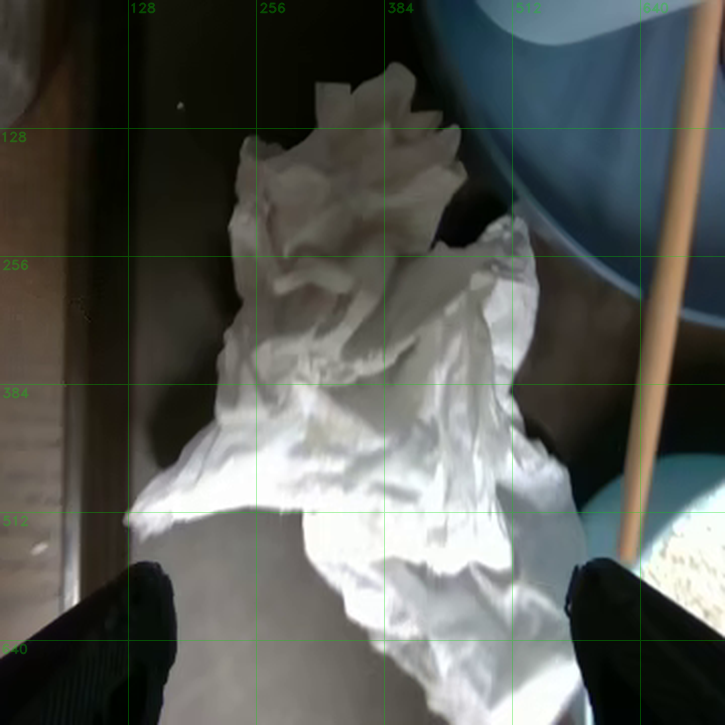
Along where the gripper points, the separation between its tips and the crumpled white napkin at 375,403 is 6.5 cm.
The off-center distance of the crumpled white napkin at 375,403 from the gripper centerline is 0.3 cm right.
